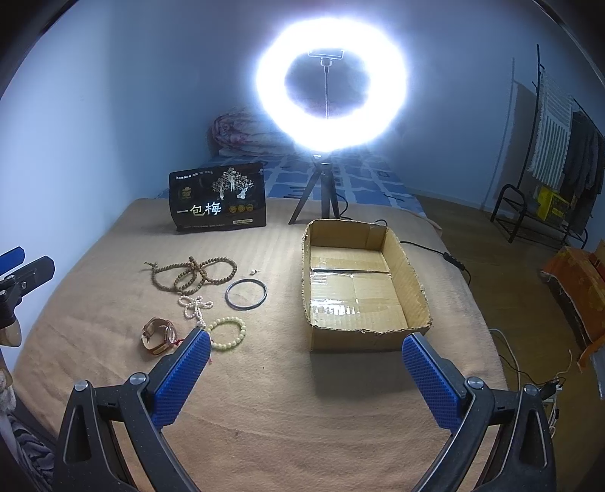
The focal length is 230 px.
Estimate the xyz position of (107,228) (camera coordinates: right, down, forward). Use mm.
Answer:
(-636, -113, 544)

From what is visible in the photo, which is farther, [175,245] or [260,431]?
[175,245]

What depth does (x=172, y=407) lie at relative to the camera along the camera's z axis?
0.215 ft

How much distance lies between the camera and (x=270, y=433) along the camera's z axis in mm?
218

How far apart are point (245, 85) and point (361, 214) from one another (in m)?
1.384

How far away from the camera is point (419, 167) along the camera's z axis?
1.598m

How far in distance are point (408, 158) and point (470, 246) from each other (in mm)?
848

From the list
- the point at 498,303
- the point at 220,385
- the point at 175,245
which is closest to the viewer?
the point at 220,385

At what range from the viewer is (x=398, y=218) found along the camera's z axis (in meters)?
0.644

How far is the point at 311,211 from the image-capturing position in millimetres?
635

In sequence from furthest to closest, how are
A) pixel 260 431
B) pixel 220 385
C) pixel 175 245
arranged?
pixel 175 245 > pixel 220 385 > pixel 260 431

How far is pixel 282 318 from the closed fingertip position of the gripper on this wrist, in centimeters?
23.3

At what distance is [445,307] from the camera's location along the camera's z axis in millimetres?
375

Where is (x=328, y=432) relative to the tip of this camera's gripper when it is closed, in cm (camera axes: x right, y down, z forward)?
(2.7, 16.4, 9.2)

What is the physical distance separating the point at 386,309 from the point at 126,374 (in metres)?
0.430

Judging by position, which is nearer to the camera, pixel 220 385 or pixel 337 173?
pixel 220 385

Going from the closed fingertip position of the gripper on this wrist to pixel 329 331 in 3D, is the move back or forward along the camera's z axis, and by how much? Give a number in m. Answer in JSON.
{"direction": "forward", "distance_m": 0.134}

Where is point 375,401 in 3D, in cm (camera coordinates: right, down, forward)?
(9.1, 17.8, 25.2)

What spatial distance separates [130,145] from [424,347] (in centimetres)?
93.0

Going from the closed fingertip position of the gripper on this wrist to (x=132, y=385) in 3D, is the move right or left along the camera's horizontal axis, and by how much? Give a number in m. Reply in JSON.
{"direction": "left", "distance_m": 0.063}

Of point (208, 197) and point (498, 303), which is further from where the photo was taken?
point (498, 303)

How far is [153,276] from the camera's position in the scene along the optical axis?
0.404m

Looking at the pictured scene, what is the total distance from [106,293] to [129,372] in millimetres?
211

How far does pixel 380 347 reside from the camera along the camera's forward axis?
0.971 feet

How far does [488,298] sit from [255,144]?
1.431 meters

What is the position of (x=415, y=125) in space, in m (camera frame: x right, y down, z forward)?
(0.837, -1.039, 1.385)

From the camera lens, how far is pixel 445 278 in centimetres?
44.0
